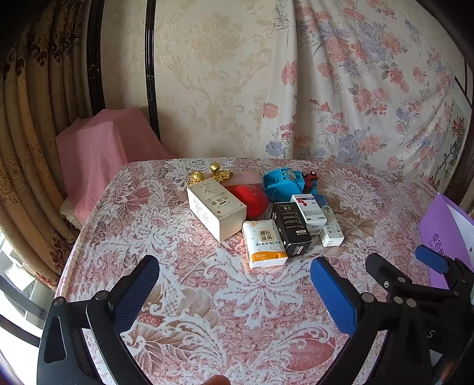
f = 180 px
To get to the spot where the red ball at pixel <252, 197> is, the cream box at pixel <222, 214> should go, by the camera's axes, 4.5 cm to the right, 2.6 cm up and 3.8 cm forward.
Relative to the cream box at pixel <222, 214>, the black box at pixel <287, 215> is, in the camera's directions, 9.8 cm to the right, 0.3 cm down and 1.9 cm forward.
